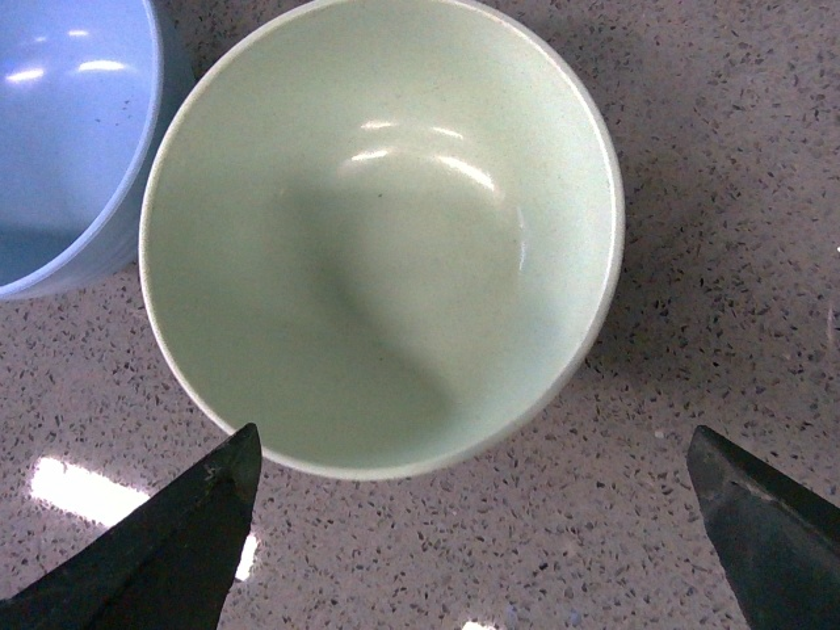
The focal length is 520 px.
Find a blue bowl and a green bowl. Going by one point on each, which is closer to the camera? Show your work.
Blue bowl: at (97, 78), depth ≈ 22.6 cm
Green bowl: at (383, 226), depth ≈ 19.7 cm
Comparison: 19.7 < 22.6
Closer: green bowl
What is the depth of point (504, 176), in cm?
18.2
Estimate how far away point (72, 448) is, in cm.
21.6
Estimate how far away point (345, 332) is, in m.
0.198
